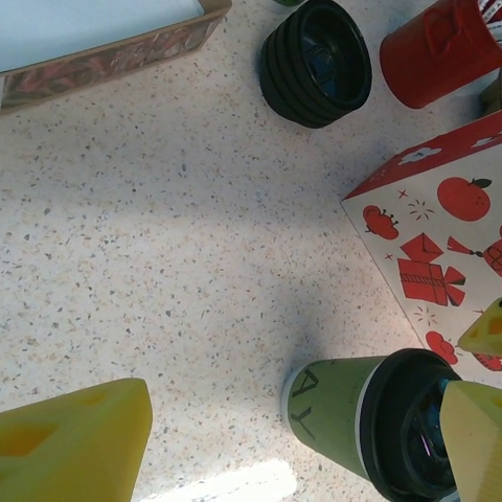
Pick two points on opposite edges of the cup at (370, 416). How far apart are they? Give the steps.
True size ≈ 7.0 cm
Endpoints: (370, 358), (370, 481)
Apparent size = 481 - 358 = 123 px
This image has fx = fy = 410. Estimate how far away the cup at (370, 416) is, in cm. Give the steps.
Distance = focal length · true size / apparent size = 410 · 7.0 / 123 = 23.3 cm
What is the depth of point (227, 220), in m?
0.311
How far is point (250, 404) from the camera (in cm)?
29.8
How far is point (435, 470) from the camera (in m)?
0.223
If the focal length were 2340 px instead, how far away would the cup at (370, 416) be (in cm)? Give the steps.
Distance = focal length · true size / apparent size = 2340 · 7.0 / 123 = 133.2 cm
